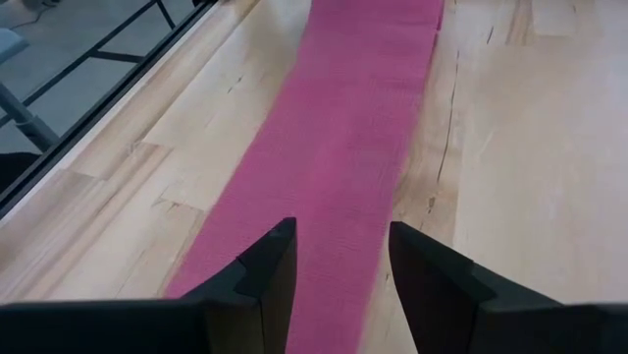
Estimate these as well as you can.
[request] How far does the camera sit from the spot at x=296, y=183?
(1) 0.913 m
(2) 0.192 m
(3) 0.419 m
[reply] 2
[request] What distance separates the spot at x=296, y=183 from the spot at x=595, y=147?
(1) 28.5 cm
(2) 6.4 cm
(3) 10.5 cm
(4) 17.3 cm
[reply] 4
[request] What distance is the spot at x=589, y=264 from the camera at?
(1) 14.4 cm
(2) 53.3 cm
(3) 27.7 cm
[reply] 1
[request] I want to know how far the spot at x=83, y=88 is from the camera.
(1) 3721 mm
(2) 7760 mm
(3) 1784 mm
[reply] 3
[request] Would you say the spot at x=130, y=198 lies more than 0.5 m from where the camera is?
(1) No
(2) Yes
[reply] 1
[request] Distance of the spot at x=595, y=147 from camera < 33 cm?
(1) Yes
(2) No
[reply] 1
